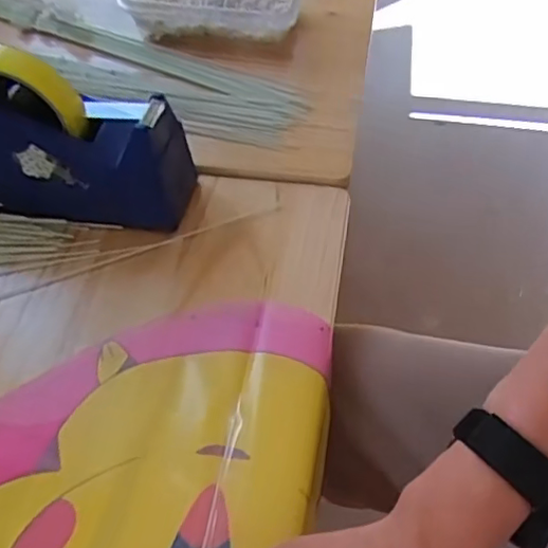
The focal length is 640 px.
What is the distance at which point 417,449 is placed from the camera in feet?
1.474

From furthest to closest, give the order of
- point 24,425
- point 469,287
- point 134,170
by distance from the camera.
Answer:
point 469,287 → point 134,170 → point 24,425

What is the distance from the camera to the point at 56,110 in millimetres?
505

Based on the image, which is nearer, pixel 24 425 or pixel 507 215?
pixel 24 425

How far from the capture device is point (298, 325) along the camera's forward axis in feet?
1.578

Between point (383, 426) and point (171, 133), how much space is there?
11.19 inches

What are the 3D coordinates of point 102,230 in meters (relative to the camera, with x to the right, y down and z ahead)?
(-0.138, -0.035, 0.554)

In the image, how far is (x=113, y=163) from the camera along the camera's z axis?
0.503m

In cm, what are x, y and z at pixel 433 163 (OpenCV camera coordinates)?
(34.4, -23.8, 135.3)

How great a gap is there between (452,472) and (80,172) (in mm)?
359

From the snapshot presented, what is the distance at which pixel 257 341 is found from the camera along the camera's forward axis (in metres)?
0.479

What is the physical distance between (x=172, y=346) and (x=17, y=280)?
0.452 ft

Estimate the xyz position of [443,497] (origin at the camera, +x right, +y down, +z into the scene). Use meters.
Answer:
(0.086, 0.113, 0.310)

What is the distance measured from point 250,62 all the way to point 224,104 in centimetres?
7.1

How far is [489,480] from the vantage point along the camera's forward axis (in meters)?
0.300

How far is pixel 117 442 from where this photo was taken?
1.447 feet

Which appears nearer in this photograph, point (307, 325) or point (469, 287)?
point (307, 325)

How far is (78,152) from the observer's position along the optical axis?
51.1 cm

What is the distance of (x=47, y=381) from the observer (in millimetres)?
471

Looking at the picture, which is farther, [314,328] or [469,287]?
[469,287]

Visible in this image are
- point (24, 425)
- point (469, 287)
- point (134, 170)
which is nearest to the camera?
point (24, 425)

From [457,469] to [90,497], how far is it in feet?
0.769

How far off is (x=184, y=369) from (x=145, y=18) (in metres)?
0.400
